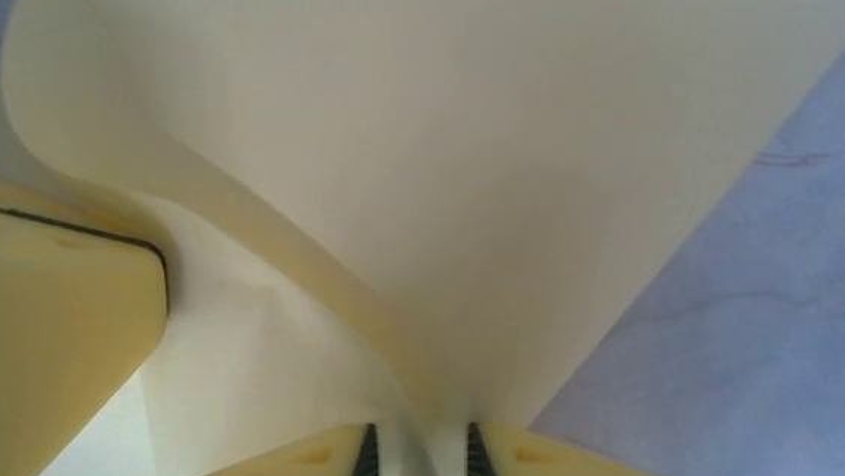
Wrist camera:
**Question:** Say the move that gets the fingers lined up with the curled sheet at (496, 82). Give it in inches. Reply in plain English.
**Answer:** I'd say 0.4 in right and 2.2 in up.

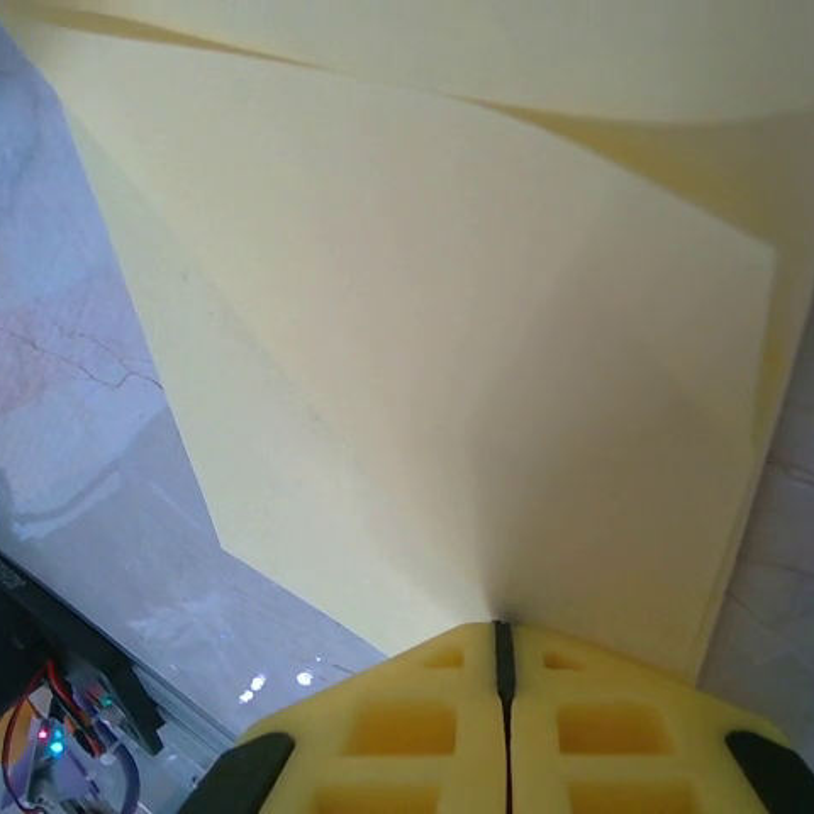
**Question:** Say the move that gets the fingers lined up with the paper at (458, 348). Give it in inches. Reply in plain English.
**Answer:** I'd say 0.2 in left and 1.9 in up.

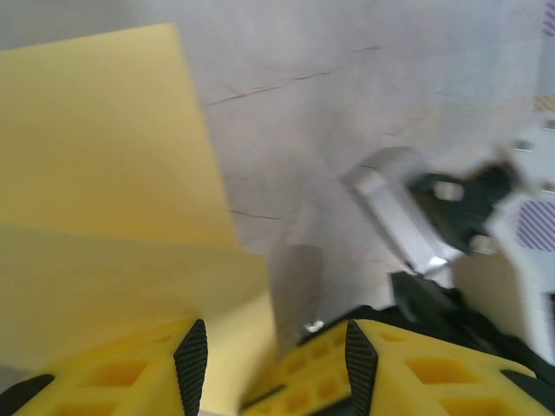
**Question:** Say the move that gets the fingers lined up with the paper at (107, 155). Give it in inches. Reply in plain English.
**Answer:** I'd say 1.7 in left and 1.8 in up.

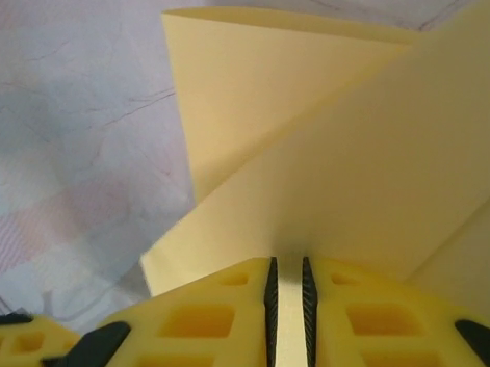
**Question:** Say the move that gets the fingers lined up with the paper at (379, 177). Give it in inches. Reply in plain English.
**Answer:** I'd say 0.6 in right and 1.2 in up.

